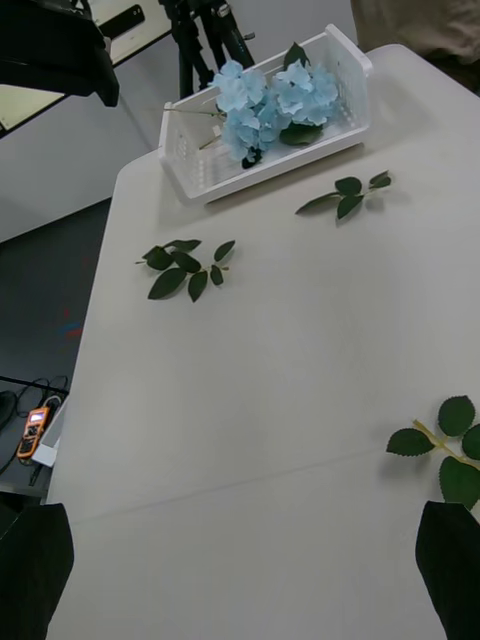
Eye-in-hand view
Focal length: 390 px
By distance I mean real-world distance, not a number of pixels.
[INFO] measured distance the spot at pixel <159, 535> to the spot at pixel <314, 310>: 30.5 cm
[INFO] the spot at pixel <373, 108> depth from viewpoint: 61.4 cm
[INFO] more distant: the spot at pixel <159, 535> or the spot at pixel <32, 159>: The spot at pixel <32, 159>
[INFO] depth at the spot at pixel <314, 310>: 49.2 cm
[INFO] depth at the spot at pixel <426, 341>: 41.0 cm
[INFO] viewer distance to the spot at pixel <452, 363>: 38.6 cm
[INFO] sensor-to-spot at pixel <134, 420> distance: 49.3 cm
